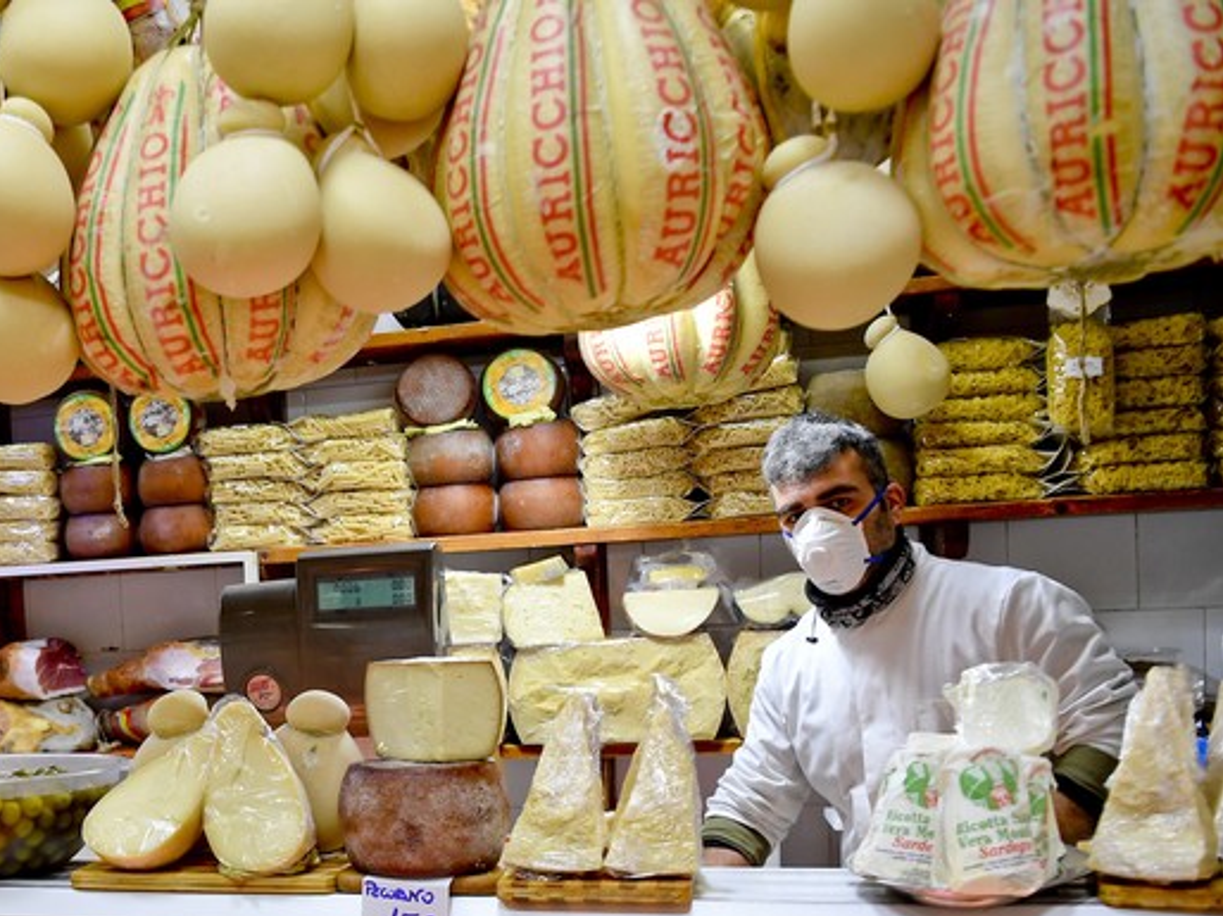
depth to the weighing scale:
2.70 meters
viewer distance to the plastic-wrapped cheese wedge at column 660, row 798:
1.93 meters
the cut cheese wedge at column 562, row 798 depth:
1.94 meters
